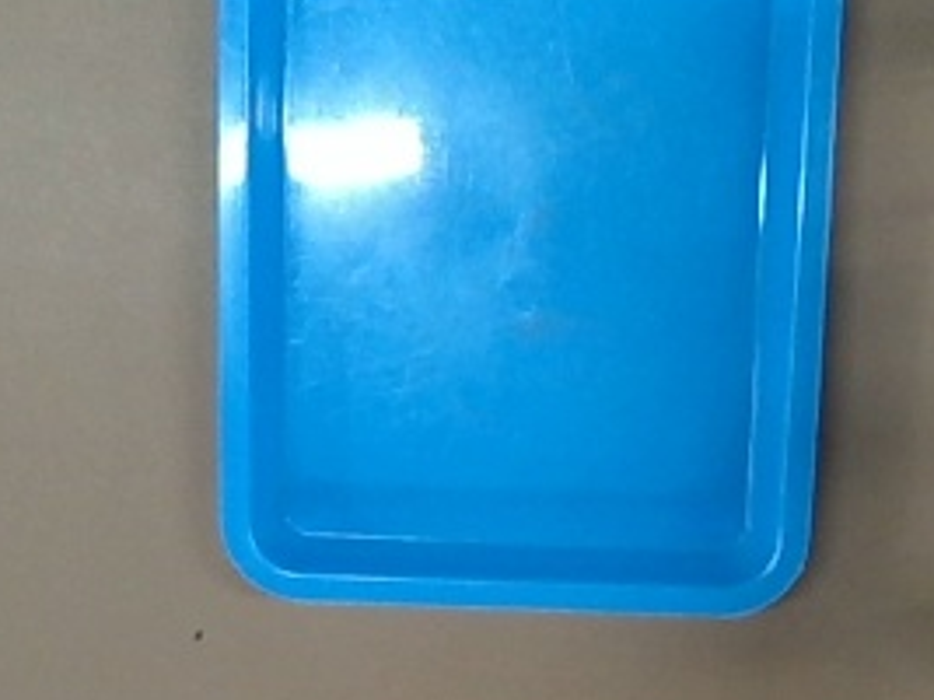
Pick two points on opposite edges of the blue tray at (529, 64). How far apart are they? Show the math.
Real size ~ 26.4 cm
Edges: (221, 212), (826, 228)
Size in pixels = sqrt((826 - 221)**2 + (228 - 212)**2) = 605 px
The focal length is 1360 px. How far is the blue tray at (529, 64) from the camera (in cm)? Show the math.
Distance from the camera = focal length * real size / size in pixels = 1360 * 26.4 / 605 = 59.3 cm
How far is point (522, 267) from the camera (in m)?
0.62
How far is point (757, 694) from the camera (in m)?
0.65
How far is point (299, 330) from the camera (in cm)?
62.5
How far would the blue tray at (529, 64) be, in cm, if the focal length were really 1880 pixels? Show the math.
Distance from the camera = focal length * real size / size in pixels = 1880 * 26.4 / 605 = 82.0 cm
